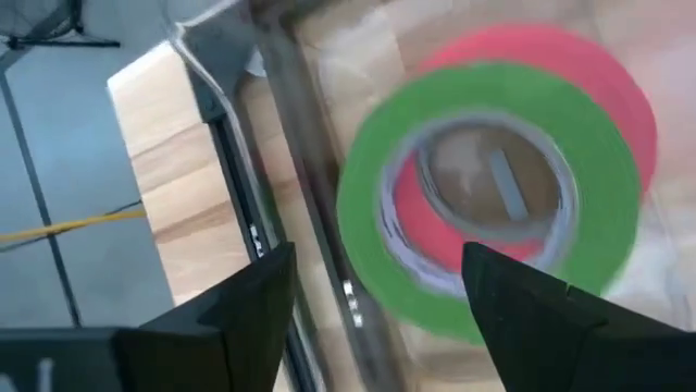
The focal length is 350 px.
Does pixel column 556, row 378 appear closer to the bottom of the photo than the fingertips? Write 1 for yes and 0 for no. 1.
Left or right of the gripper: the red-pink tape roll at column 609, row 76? Should be right.
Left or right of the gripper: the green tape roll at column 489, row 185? Should be right.
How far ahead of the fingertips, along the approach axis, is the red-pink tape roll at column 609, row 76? The red-pink tape roll at column 609, row 76 is 6.2 centimeters ahead.
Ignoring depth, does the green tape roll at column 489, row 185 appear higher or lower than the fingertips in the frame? In the frame, the green tape roll at column 489, row 185 appears higher than the fingertips.
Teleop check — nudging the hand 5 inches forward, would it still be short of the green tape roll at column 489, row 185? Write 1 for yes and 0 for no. 0
